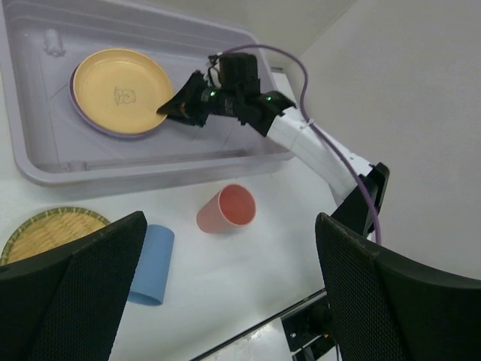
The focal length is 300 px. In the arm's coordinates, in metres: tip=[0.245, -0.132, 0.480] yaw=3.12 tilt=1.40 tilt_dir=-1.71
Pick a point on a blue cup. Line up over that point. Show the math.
Blue cup: pixel (147, 287)
Spot straight below the gripper: (88, 299)
Gap right in the image ~ 0.075 m
Gap up in the image ~ 0.017 m
Image right, in the arm's axes = (cos(yaw), sin(yaw)) = (cos(3.12), sin(3.12)) = (-1.000, 0.022)
Image up, in the arm's axes = (-sin(yaw), cos(yaw)) = (-0.022, -1.000)
Move = gap right * image right + gap up * image up = 0.075 * (-1.000, 0.022) + 0.017 * (-0.022, -1.000) = (-0.075, -0.015) m
New position = tip + move = (0.245, -0.132) + (-0.075, -0.015) = (0.170, -0.147) m
Length of the move = sqrt((-0.075)**2 + (-0.015)**2) = 0.076 m
Lined up before the move (within 0.02 m)? 0.076 >= 0.02, so no
